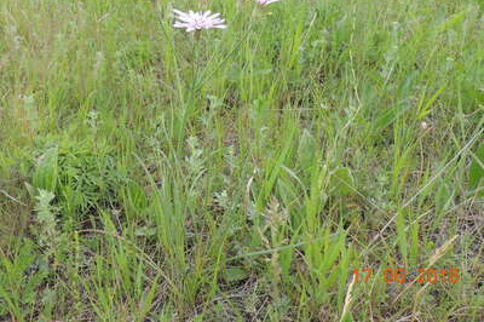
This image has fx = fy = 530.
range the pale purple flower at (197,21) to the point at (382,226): 25.3 cm
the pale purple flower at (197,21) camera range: 47.8 cm
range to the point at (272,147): 54.1 cm
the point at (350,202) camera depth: 50.5 cm
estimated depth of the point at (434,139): 57.2 cm
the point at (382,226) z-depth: 48.8 cm
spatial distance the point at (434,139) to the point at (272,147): 18.2 cm
